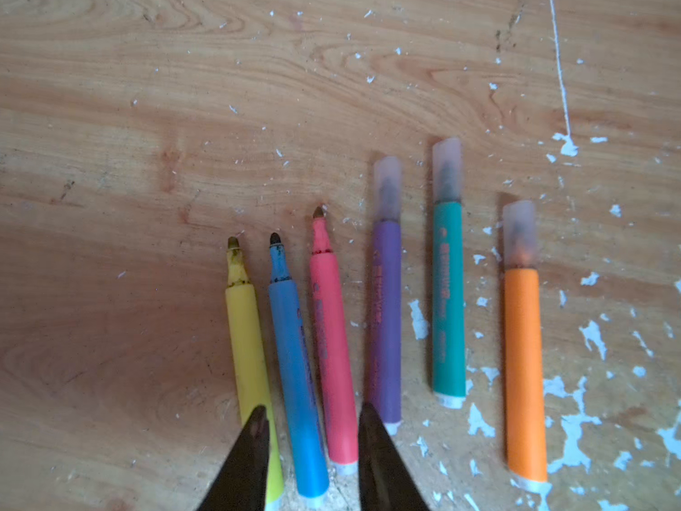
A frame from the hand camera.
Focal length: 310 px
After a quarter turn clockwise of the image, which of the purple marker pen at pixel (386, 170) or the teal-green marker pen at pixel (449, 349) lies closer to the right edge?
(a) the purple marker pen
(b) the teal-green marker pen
a
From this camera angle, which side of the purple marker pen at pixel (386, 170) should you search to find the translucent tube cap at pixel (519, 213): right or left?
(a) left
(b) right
b
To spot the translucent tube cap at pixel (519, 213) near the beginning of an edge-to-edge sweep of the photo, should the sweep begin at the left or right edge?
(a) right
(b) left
a
